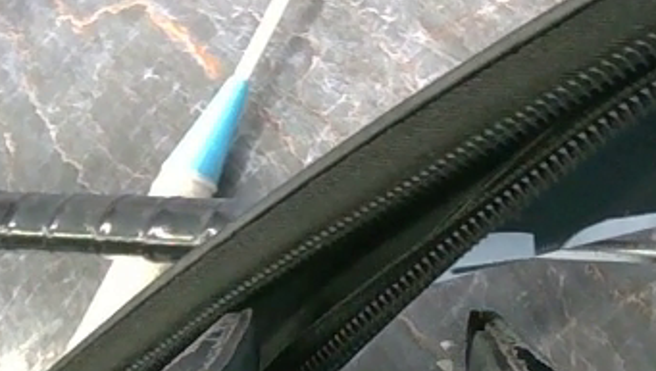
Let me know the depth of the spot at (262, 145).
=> ~375 millimetres
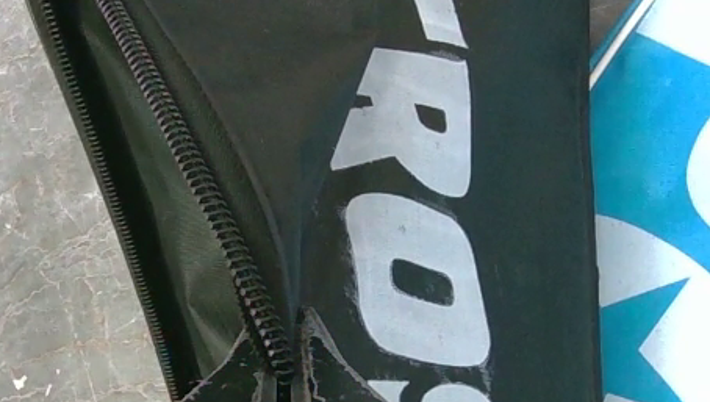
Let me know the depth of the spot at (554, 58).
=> ~250 millimetres
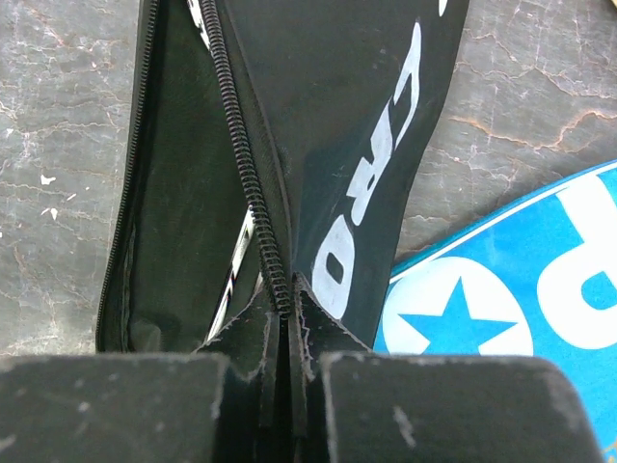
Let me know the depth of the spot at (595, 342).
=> ~274 millimetres
